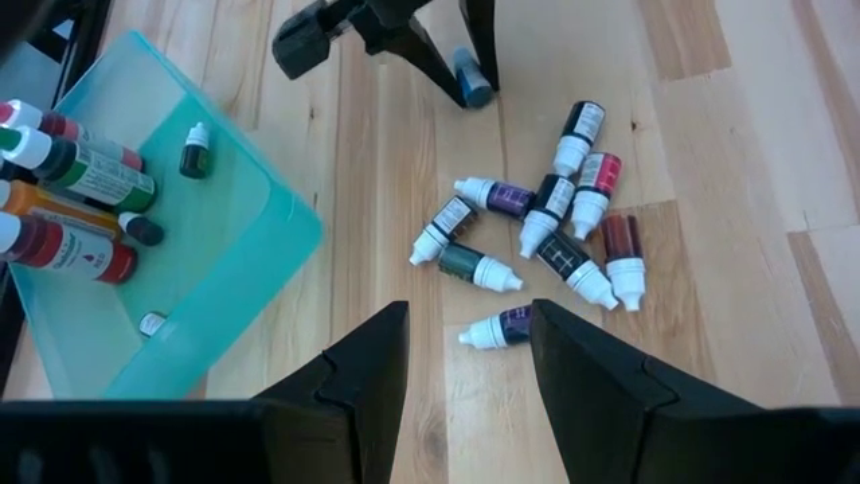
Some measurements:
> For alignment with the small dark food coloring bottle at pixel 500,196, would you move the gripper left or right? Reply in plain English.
To grasp the small dark food coloring bottle at pixel 500,196, the jaws have to slide right.
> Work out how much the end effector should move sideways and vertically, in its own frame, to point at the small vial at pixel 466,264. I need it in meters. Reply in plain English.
Aligning the claw with the small vial at pixel 466,264 in the gripper's own frame takes 0.008 m right and 0.037 m down.
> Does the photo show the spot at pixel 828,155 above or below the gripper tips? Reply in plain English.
The spot at pixel 828,155 appears above the gripper tips in the photo.
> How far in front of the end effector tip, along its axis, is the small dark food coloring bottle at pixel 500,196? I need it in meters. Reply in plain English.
The along-axis distance from the fingertips to the small dark food coloring bottle at pixel 500,196 works out to 0.145 m.
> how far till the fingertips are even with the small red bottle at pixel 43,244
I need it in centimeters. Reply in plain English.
Looking down the gripper's axis, the fingertips are behind the small red bottle at pixel 43,244 by 18.4 cm.
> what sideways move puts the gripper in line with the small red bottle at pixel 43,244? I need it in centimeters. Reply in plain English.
Lining my fingers up with the small red bottle at pixel 43,244 takes a sideways move of 28.2 cm left.
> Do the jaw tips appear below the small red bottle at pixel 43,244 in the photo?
Yes.
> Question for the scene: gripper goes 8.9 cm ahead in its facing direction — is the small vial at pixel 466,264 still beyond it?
Yes
